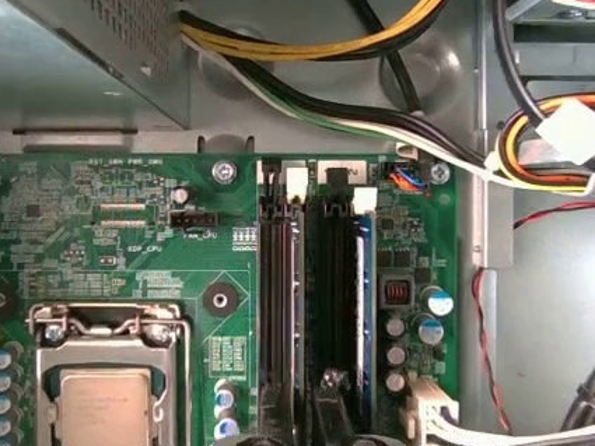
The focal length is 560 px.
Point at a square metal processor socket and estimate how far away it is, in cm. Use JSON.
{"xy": [104, 425], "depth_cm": 18.2}
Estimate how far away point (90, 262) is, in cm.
18.7
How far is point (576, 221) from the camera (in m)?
0.202
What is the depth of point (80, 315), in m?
0.186
